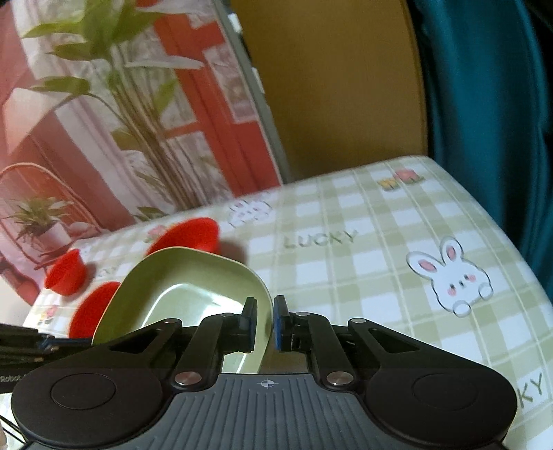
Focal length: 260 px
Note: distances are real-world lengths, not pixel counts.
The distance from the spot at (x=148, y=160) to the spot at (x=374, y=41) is 0.56 m.
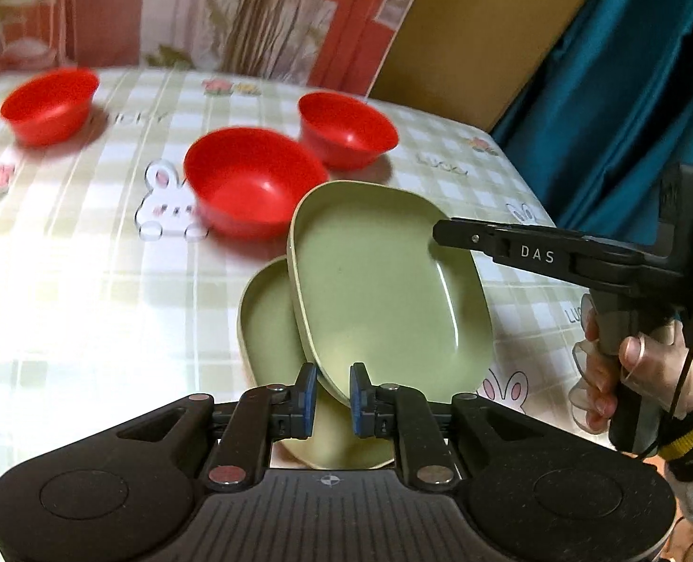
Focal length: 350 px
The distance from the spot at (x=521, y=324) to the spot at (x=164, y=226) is 0.39 m.
